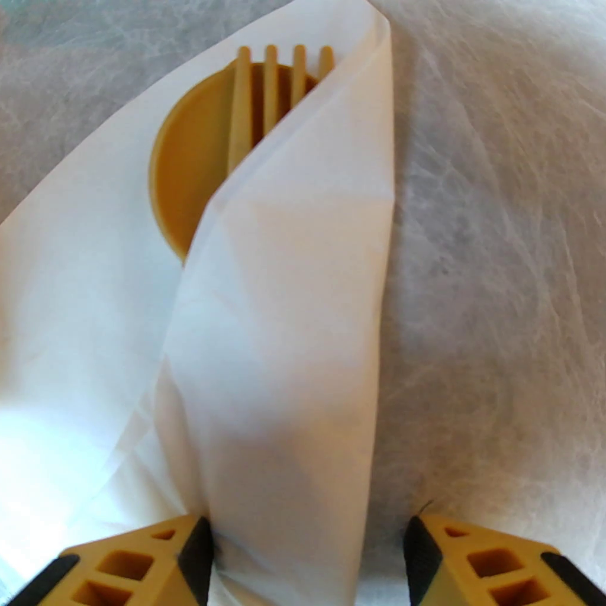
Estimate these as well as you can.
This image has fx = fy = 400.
Which way would you flick the fork at (281, 77), left or right from the camera's view, to widen its gap to the spoon at (183, 173)?
Options: left | right
-> right
In standard pixel coordinates, does the spoon at (183, 173) have a larger x-coordinate than the fork at (281, 77)?
Options: no | yes
-> no
